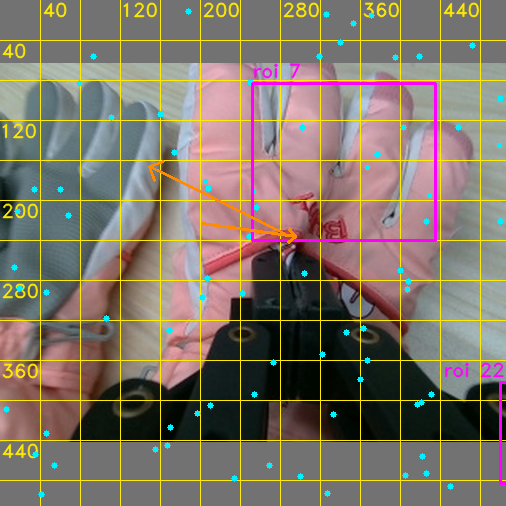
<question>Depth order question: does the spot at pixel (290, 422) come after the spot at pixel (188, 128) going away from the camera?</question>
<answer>No.</answer>
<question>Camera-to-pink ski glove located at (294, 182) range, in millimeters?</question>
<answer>115</answer>
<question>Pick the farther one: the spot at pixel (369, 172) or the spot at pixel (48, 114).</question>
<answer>spot at pixel (48, 114)</answer>
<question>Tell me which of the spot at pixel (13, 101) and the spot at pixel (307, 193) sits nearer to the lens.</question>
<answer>spot at pixel (307, 193)</answer>
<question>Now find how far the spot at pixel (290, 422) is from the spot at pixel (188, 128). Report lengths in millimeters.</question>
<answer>103</answer>
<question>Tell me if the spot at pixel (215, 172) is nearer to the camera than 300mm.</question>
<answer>Yes.</answer>
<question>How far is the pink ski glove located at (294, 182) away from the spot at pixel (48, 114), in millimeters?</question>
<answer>152</answer>
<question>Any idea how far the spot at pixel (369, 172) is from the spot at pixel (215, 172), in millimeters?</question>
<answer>55</answer>
